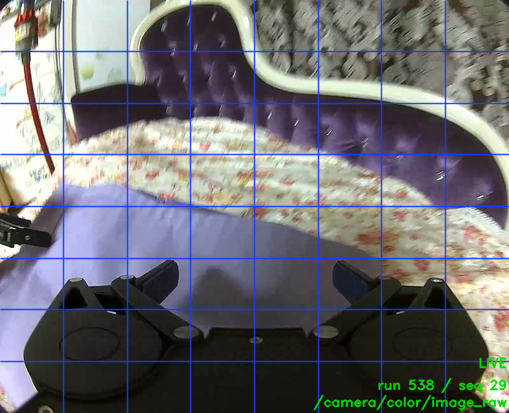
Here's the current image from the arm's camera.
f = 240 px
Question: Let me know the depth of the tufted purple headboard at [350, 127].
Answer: 47.7 centimetres.

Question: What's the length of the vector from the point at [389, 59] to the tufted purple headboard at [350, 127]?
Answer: 19.5 centimetres.

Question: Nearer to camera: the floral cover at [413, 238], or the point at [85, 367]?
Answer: The point at [85, 367].

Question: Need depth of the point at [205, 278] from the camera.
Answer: 17.0 centimetres.

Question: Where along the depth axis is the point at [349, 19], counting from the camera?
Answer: 37.3 centimetres.

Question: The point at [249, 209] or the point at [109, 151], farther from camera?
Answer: The point at [109, 151].

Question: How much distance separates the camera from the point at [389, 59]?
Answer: 38.9 centimetres.

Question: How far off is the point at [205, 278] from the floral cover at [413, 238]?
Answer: 28.6 centimetres.

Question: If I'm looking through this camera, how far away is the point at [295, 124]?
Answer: 58.8 centimetres.

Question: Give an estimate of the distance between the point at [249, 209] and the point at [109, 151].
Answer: 37.7 centimetres.

